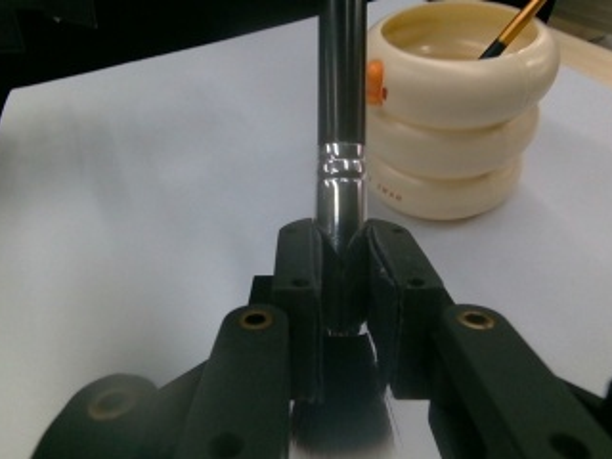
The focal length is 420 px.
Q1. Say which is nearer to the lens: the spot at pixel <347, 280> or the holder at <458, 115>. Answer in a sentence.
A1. Of the holder at <458, 115> and the spot at pixel <347, 280>, the one nearer the lens is the spot at pixel <347, 280>.

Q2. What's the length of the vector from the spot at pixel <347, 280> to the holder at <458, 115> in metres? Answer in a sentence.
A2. The distance of the spot at pixel <347, 280> from the holder at <458, 115> is about 0.141 m.

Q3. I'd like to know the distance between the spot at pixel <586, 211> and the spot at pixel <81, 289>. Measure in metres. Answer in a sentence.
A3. The distance from the spot at pixel <586, 211> to the spot at pixel <81, 289> is 0.306 m.

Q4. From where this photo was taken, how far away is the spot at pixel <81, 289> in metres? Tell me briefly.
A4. The spot at pixel <81, 289> sits 0.246 m from the camera.

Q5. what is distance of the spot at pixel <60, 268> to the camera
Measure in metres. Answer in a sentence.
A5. The spot at pixel <60, 268> has a depth from the camera of 0.260 m.

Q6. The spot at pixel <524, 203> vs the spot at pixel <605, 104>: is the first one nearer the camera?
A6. yes

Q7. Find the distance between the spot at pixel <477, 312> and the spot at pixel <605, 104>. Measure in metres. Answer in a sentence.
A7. Between the spot at pixel <477, 312> and the spot at pixel <605, 104>, the distance is 0.345 m.

